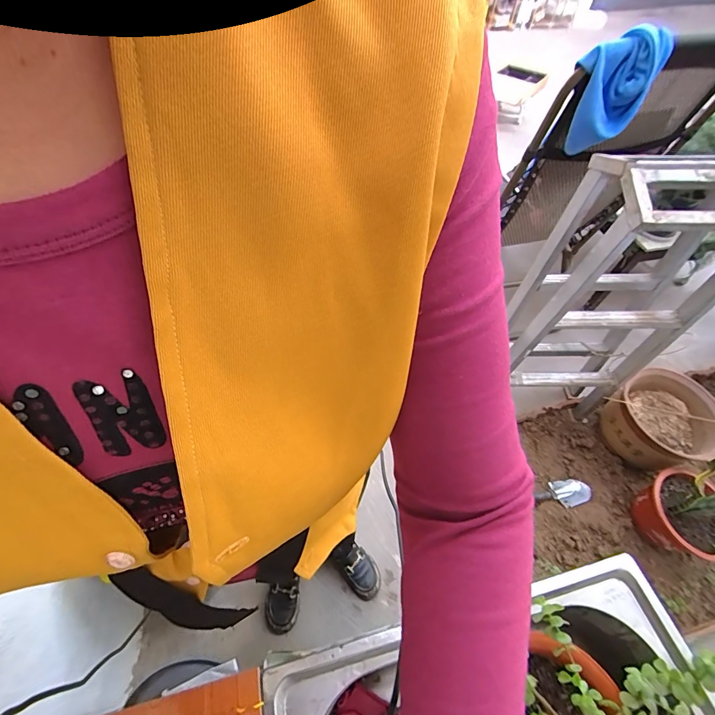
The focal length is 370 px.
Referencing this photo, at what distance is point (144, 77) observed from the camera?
11.0cm

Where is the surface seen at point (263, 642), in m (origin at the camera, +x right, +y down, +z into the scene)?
(-0.267, 0.811, 1.039)

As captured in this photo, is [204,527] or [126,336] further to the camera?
[204,527]

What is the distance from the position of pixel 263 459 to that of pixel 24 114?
153 mm

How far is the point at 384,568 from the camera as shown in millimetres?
1173

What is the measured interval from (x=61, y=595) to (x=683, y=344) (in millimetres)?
2115

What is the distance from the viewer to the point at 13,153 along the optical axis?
4.46 inches

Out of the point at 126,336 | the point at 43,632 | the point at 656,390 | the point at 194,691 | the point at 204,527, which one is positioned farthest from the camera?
the point at 656,390

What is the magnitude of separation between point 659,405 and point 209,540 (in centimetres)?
170.1

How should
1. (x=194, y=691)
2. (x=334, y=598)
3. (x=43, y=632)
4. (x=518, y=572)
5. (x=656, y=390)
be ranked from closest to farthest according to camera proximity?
(x=518, y=572), (x=194, y=691), (x=43, y=632), (x=334, y=598), (x=656, y=390)

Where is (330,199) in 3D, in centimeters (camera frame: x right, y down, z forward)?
(-1.0, -5.8, 13.5)

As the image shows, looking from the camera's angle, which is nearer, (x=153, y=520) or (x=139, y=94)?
(x=139, y=94)

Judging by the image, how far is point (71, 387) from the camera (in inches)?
5.73

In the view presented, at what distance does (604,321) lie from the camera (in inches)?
36.97

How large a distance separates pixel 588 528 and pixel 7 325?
1535 millimetres

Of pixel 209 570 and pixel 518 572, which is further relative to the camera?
pixel 518 572

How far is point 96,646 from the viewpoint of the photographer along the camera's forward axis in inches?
32.64

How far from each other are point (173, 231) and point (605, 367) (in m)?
1.468

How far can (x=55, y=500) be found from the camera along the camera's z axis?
160 mm

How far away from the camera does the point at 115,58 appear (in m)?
0.107

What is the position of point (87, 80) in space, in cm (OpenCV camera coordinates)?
(-8.3, -8.5, 11.2)

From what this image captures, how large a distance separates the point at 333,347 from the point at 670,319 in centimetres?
109.5

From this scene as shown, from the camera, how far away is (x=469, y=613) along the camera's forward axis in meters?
0.208
